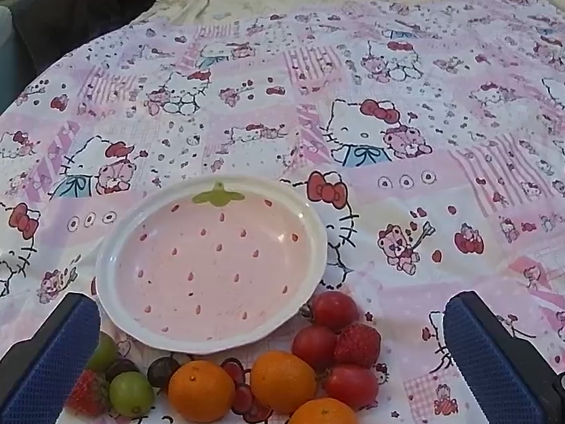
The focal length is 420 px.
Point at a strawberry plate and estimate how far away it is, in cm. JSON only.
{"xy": [215, 262], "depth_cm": 36.6}
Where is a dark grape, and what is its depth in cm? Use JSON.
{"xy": [164, 371], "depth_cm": 26.3}
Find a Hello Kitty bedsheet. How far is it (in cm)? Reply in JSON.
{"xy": [526, 147], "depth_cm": 39.3}
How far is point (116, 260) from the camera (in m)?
0.352
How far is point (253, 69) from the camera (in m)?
0.633
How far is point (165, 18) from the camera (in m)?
0.924
